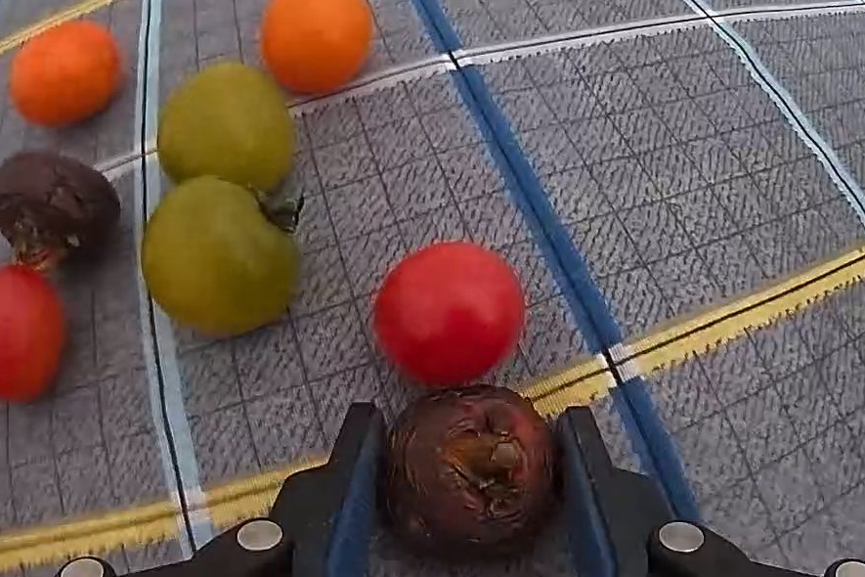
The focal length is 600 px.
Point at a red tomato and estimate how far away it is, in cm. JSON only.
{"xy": [451, 312], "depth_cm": 11.4}
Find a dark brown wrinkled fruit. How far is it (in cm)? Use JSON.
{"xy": [468, 473], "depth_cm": 10.3}
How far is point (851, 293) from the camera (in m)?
0.15
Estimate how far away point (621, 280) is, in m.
0.15
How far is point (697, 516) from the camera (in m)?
0.12
